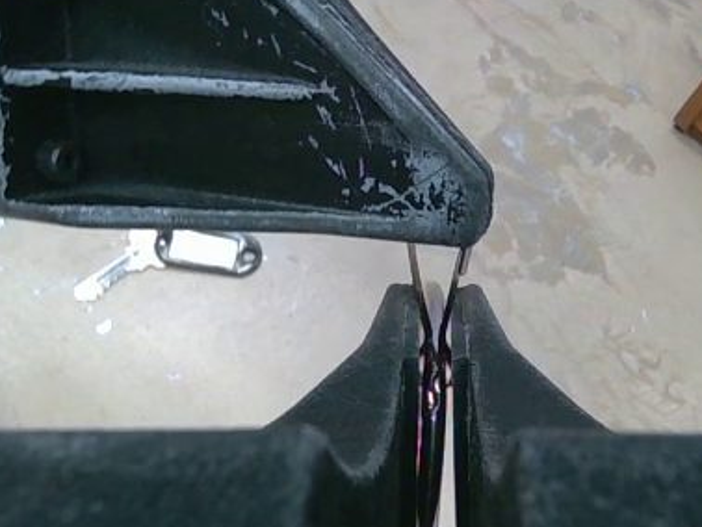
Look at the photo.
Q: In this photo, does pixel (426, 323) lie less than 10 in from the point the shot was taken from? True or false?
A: True.
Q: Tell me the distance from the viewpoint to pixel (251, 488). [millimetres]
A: Approximately 34 mm.
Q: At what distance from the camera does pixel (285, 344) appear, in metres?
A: Approximately 0.339 m.
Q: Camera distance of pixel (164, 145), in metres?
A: Approximately 0.129 m.
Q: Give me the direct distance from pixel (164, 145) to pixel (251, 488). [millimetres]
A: Approximately 104 mm.
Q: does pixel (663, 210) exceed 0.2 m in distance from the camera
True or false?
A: True.
